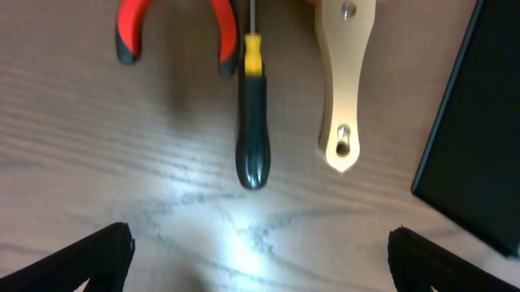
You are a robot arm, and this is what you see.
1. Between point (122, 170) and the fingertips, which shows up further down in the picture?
the fingertips
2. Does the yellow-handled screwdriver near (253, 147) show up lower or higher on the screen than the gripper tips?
higher
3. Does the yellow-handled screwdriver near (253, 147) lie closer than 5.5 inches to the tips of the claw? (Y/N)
Y
